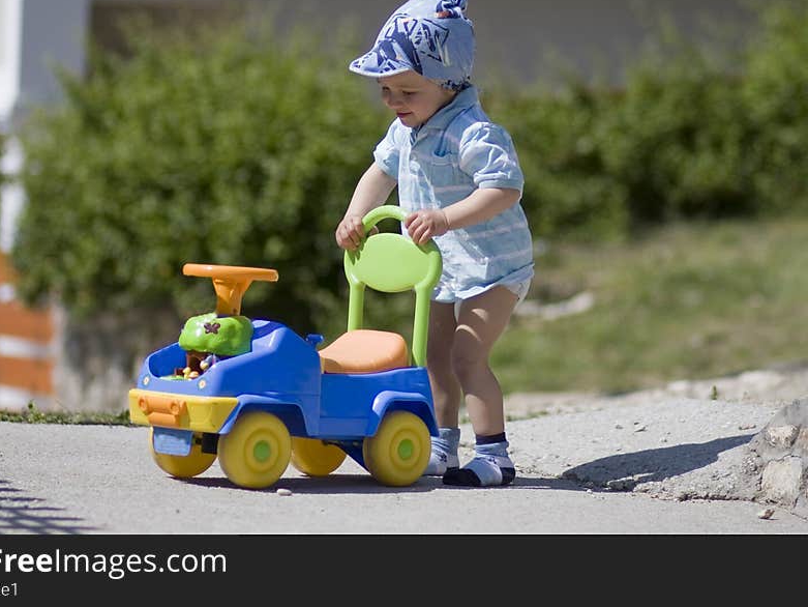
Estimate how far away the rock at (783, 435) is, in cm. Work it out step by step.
Edges: (763, 433), (799, 433)
Actual size ≈ 11.5 cm
Apparent size = 799 − 763 = 36 px
Focal length ≈ 3000 px
Distance from the camera = focal length × actual size ÷ apparent size = 3000 × 11.5 ÷ 36 = 958.3 cm
